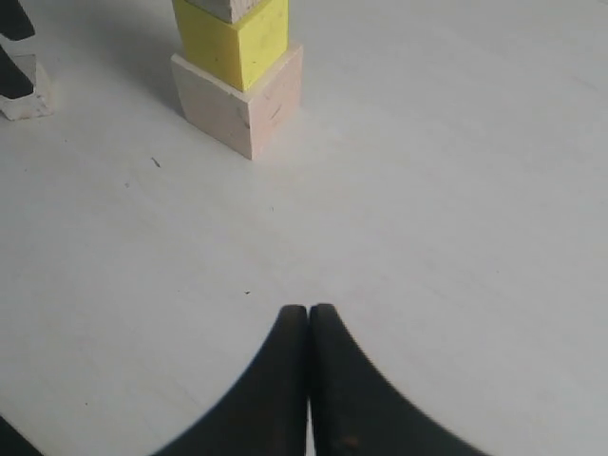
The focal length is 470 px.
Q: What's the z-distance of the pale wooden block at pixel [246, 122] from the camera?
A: 15.2 in
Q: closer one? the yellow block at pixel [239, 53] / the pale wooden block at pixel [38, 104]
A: the yellow block
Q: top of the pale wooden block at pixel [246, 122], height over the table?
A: 3.1 in
